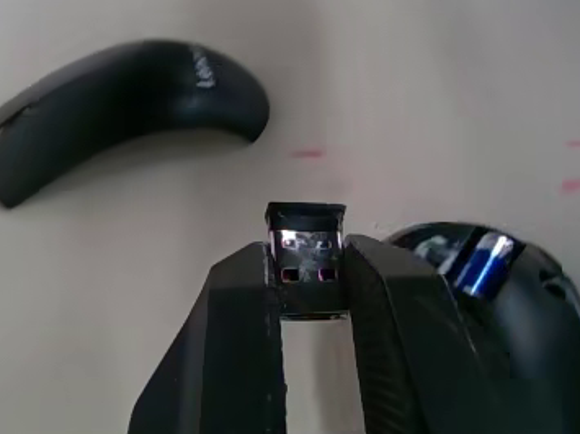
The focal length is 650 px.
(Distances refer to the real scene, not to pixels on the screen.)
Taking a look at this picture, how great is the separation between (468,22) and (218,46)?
116mm

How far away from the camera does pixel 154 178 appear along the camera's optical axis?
0.246m

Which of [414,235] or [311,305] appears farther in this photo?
[414,235]

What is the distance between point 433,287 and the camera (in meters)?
0.078

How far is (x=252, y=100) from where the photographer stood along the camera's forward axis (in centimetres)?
24.9

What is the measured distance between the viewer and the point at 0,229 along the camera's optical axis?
232 mm

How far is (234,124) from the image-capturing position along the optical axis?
24.4 cm

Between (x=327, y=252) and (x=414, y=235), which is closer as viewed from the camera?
(x=327, y=252)

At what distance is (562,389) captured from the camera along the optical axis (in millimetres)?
165

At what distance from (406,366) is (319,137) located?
0.196 metres

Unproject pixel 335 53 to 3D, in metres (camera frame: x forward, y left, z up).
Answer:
(0.288, -0.020, 0.074)

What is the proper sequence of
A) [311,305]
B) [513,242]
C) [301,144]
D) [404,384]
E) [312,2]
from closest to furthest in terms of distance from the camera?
[404,384] → [311,305] → [513,242] → [301,144] → [312,2]

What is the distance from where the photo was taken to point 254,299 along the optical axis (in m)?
0.078

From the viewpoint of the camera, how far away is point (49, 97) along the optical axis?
0.788 ft

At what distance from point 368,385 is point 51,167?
0.604ft

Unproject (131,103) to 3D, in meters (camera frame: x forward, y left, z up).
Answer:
(0.230, 0.058, 0.041)

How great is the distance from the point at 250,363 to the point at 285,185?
177 mm

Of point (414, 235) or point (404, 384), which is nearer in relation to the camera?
point (404, 384)

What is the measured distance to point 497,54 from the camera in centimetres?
28.3

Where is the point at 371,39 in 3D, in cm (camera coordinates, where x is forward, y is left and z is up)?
(29.2, -3.7, 8.1)

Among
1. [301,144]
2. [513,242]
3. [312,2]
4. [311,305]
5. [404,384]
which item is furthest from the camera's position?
[312,2]

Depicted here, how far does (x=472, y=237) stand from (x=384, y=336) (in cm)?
12.8
